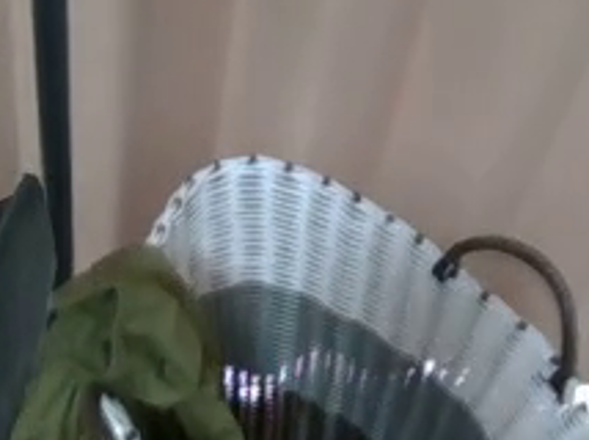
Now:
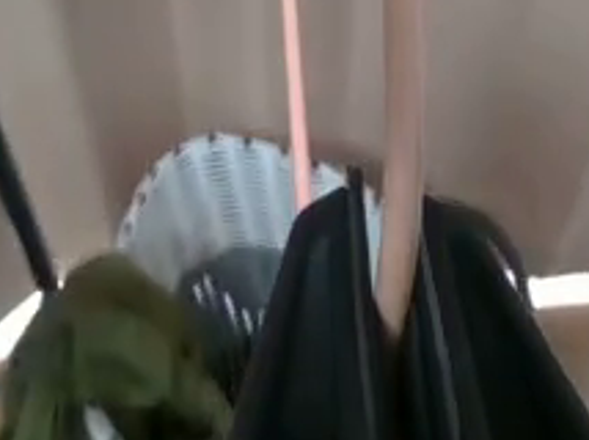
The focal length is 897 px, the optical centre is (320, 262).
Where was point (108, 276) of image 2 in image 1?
[148, 261]
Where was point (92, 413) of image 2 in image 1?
[108, 403]
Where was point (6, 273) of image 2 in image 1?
out of view
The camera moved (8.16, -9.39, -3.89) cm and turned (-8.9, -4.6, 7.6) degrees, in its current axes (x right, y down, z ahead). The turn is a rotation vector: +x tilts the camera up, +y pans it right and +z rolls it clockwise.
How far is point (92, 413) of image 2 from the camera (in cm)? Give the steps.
Match in image 1: (108, 403)
Lens distortion: small
Corrected for the turn = (108, 403) rotated by (8.9, 4.6, -7.6) degrees = (196, 283)
Shift in y = 283 - 413 = -130 px
Pixels from centre = 283 - 262 = 21 px
Depth = (focal length · move down - pixels from centre · move ahead) / shift = (897 · (-9.39) - 21 · (-3.89)) / (-130) = (-8422.83 - (-81.69)) / (-130) = -8341.14 / (-130) = 64.2 cm
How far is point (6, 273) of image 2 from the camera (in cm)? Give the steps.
Match in image 1: out of view, so can't triangulate
Estimated depth ≈ 110.4 cm
